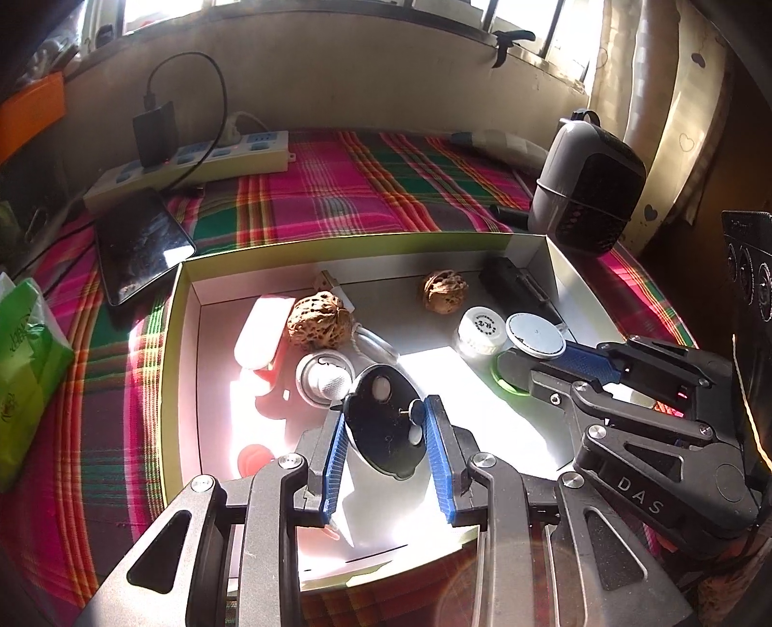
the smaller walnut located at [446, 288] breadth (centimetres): 2.5
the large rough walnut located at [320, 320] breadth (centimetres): 2.9
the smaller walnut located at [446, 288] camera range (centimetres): 15.6
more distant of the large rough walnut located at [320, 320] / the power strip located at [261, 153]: power strip
